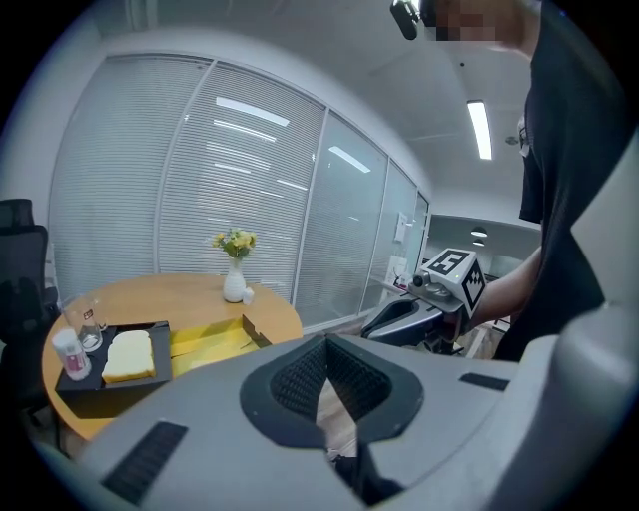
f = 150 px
what is distance of pixel (256, 194) to the camera
102.4 centimeters

what is distance of pixel (326, 292) to the camera
164.8 centimeters

what is distance of pixel (220, 317) to the camera
47.9 centimeters

what is distance of pixel (200, 200) to the camera
81.3 centimeters

what is distance of pixel (409, 238) to the camera
264.4 centimeters

